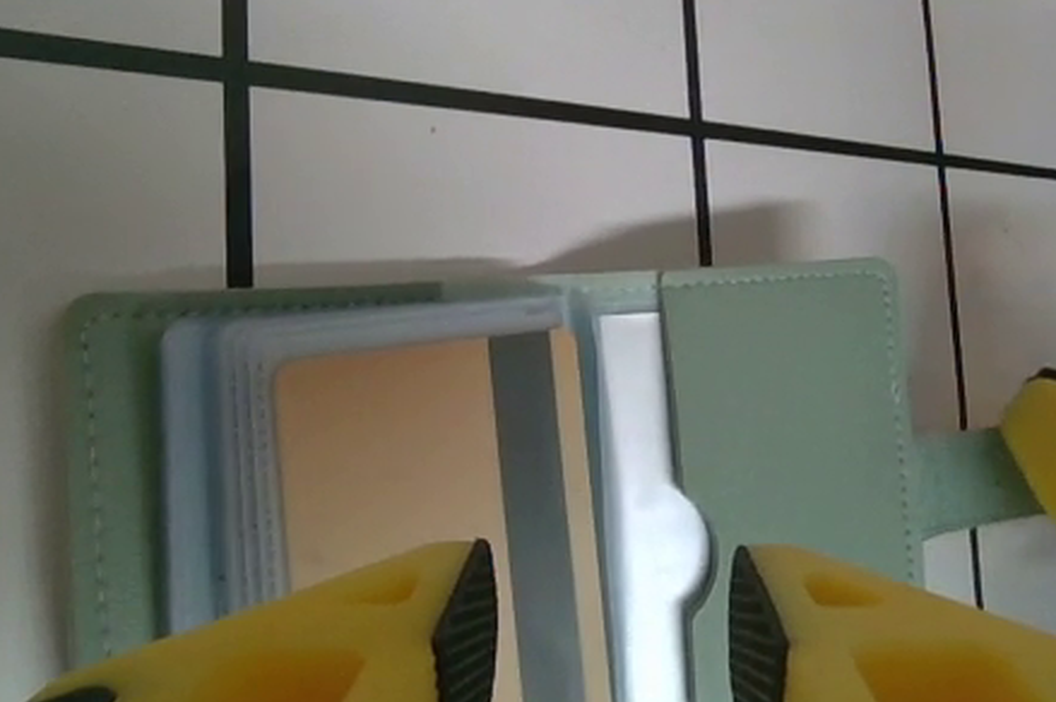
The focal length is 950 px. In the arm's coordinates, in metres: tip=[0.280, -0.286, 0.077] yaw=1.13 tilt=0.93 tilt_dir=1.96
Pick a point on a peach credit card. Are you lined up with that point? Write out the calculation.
Peach credit card: at (429, 441)
Spot straight below the gripper: (343, 529)
Offset right in the picture: about 0.014 m
Offset up in the picture: about 0.013 m
Picture right, in the arm's axes = (cos(yaw), sin(yaw)) = (cos(1.13), sin(1.13)) = (0.427, 0.904)
Picture up, in the arm's axes = (-sin(yaw), cos(yaw)) = (-0.904, 0.427)
Move = offset right * picture right + offset up * picture up = 0.014 * (0.427, 0.904) + 0.013 * (-0.904, 0.427) = (-0.006, 0.018) m
New position = tip + move = (0.280, -0.286) + (-0.006, 0.018) = (0.274, -0.268) m
Length of the move = sqrt((-0.006)^2 + 0.018^2) = 0.019 m
Lined up (within 0.02 m)? 0.019 < 0.02, so yes
